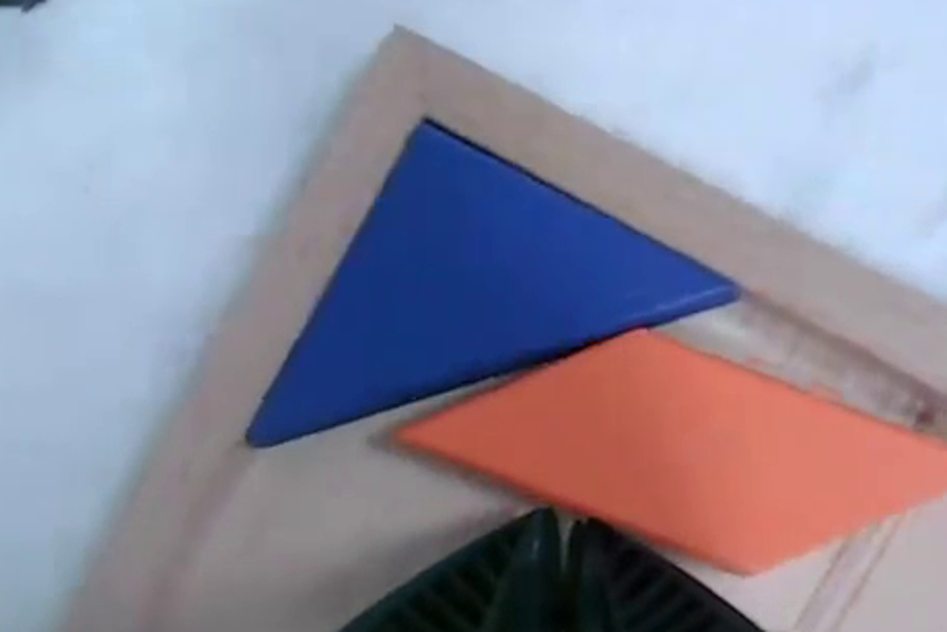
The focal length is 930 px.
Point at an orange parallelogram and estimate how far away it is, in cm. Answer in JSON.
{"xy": [647, 435], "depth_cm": 11.9}
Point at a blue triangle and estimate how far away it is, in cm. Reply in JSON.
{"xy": [478, 274], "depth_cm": 12.0}
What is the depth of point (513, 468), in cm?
12.0
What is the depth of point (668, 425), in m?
0.12
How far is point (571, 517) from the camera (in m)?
0.13
